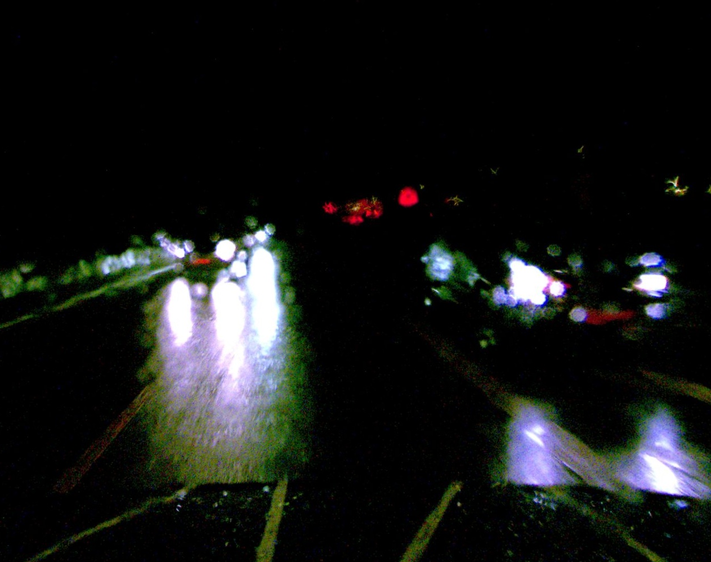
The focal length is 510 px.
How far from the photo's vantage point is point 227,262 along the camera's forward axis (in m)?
15.0

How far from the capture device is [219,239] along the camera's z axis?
1794cm

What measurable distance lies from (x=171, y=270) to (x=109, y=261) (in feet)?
10.3

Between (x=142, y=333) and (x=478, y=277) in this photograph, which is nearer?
(x=478, y=277)

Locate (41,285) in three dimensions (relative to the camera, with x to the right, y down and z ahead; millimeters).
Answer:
(-7005, 162, 10747)

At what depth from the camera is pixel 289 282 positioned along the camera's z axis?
545 inches

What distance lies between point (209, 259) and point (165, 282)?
4.68 feet

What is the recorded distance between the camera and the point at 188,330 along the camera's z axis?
799 centimetres

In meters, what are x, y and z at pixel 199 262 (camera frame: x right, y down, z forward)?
(-4.55, -0.50, 14.63)

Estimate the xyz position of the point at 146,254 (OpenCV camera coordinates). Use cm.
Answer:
(-784, -93, 1847)

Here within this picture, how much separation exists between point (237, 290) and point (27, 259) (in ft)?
15.5

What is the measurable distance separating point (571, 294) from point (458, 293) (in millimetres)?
1700

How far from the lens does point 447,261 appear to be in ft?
25.2

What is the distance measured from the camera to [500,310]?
224 inches

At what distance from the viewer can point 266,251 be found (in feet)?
87.4

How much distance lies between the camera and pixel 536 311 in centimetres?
557

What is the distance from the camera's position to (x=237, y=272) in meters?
15.7

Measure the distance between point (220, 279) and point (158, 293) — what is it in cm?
286

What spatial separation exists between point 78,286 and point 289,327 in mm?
7152
